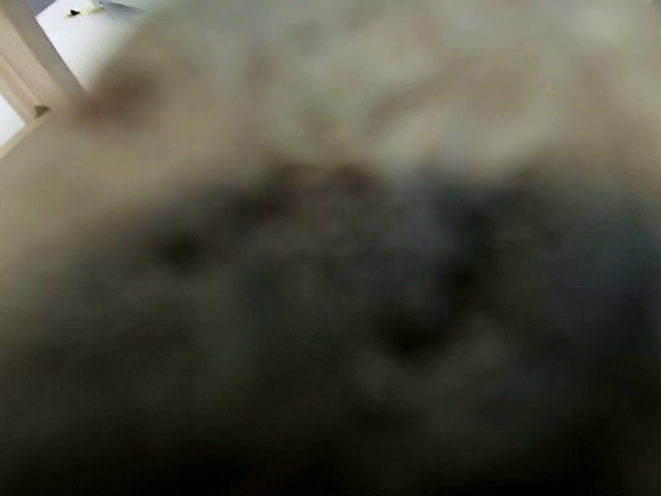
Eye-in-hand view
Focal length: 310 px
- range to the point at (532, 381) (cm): 5
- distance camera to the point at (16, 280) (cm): 7
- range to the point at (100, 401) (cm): 5
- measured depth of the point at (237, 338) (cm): 6
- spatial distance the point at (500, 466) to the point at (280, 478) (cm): 3
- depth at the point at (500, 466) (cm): 5
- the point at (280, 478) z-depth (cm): 5
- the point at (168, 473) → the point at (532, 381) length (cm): 6
